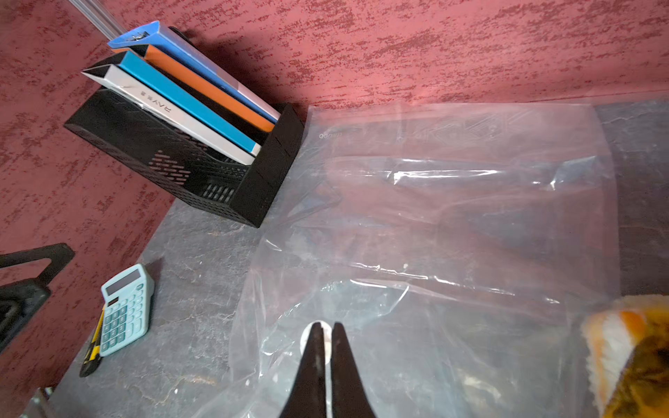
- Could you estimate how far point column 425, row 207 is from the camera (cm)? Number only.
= 37.2
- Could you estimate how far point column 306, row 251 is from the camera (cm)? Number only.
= 42.1
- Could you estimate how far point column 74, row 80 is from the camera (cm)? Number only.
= 52.6
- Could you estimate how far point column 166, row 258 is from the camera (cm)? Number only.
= 56.6
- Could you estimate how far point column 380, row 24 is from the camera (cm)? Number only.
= 37.8
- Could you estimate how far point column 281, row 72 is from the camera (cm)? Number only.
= 52.8
